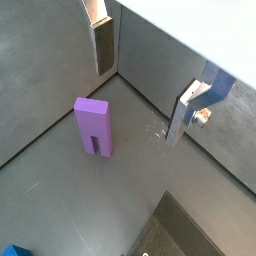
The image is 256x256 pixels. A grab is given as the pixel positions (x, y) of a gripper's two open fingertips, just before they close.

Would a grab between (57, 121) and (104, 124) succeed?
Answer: No

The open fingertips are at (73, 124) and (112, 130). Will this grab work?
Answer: Yes

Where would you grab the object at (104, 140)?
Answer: [[71, 119], [118, 124]]

